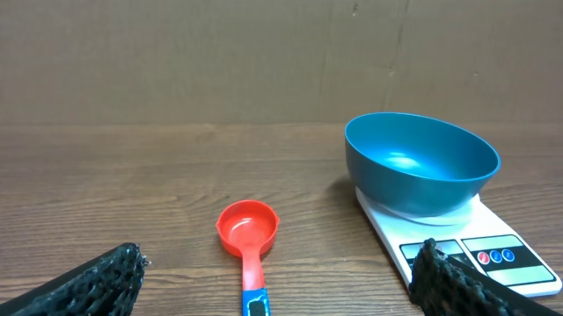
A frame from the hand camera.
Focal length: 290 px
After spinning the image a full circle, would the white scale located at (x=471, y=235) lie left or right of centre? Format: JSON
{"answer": "right"}
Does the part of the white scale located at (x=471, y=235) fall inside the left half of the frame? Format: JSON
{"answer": "no"}
